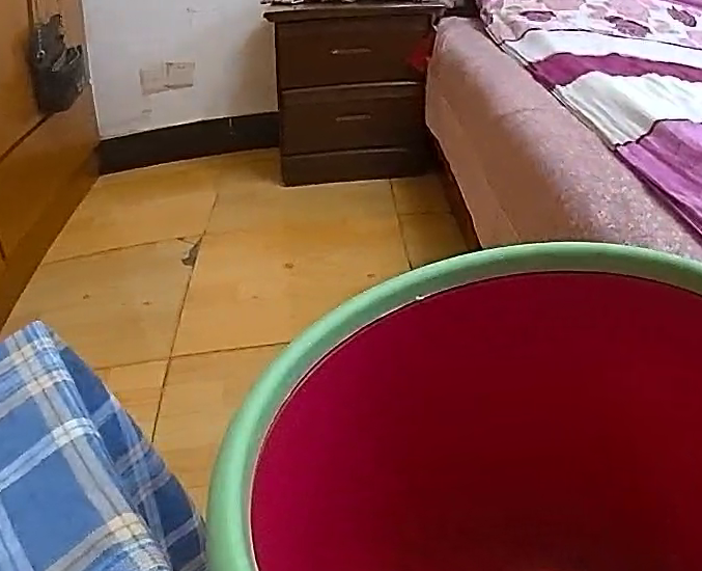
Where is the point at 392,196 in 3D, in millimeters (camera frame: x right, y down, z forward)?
(106, -244, 1747)

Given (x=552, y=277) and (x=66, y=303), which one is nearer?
(x=552, y=277)

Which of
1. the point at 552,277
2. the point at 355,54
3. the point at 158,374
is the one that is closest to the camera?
the point at 552,277

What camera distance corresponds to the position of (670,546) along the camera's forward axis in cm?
29.7

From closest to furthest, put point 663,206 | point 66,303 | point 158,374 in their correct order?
point 663,206, point 158,374, point 66,303

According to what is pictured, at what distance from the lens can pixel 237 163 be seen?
203.2cm

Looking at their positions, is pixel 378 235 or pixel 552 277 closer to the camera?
pixel 552 277

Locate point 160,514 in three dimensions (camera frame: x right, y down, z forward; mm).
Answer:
(-157, 167, 463)

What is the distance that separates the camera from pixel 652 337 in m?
0.27

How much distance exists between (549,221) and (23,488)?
706 mm

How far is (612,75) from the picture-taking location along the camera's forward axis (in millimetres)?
1001

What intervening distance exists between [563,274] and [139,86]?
2003 millimetres

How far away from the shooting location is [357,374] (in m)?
0.27

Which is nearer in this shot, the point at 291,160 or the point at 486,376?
the point at 486,376

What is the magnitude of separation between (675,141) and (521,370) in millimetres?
549

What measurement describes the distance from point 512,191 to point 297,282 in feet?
1.94

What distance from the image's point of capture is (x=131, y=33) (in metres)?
1.88

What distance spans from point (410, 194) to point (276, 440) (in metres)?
1.57

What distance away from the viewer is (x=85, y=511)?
22.3cm

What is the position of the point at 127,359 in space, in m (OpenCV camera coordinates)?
(-0.457, 0.125, 1.234)

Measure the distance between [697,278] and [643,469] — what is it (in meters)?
0.12

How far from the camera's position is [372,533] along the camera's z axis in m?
0.32

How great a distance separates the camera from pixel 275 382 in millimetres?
229
